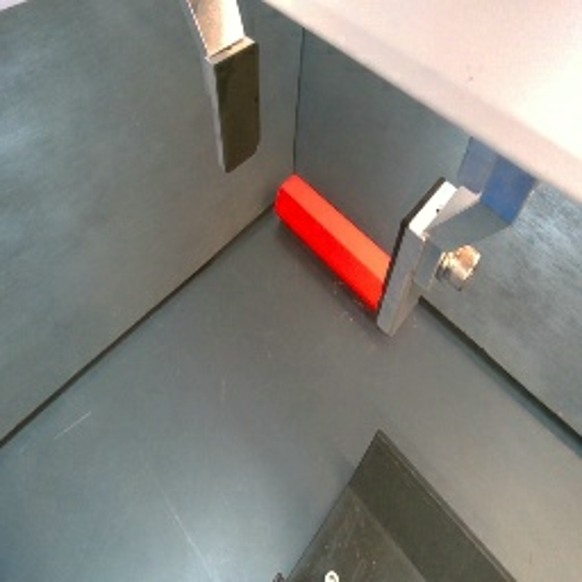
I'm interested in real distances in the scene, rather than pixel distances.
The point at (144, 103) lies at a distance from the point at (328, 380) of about 24.7 centimeters.
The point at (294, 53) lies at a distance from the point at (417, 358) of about 27.9 centimeters.
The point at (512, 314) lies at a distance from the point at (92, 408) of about 35.9 centimeters.
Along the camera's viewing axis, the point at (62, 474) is 27.3 centimeters out.
